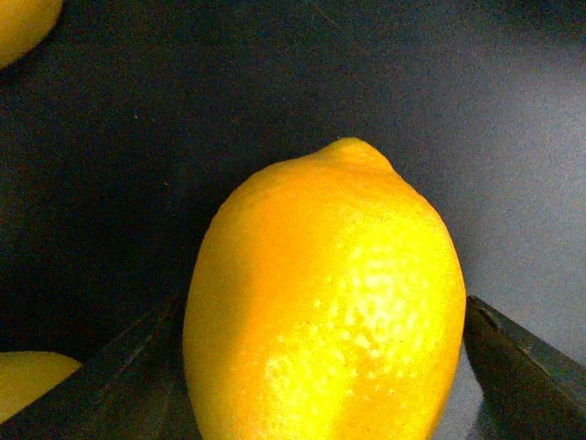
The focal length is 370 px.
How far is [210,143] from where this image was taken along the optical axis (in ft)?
0.398

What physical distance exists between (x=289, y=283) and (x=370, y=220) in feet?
0.060

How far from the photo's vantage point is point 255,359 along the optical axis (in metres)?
0.063

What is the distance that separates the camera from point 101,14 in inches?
4.81

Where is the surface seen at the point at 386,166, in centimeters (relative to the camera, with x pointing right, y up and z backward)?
(2.1, 1.2, -8.4)

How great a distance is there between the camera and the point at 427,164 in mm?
114

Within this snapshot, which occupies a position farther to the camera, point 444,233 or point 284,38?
point 284,38

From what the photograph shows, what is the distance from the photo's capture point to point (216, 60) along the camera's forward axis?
0.119 metres

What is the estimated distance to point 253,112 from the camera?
4.70 inches

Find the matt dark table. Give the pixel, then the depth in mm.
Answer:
(136, 137), 124 mm

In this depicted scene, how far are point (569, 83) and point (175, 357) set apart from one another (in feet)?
0.436

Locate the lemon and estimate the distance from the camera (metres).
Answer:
(329, 274), 0.063 metres

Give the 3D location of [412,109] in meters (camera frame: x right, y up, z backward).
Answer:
(0.037, 0.034, -0.113)

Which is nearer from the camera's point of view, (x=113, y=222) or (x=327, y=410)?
(x=327, y=410)

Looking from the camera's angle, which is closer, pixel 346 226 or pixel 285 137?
pixel 346 226

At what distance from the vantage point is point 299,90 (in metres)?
0.117

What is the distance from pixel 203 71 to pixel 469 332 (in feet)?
0.365

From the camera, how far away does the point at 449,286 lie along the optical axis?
0.071m

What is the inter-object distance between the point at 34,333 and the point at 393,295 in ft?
0.438
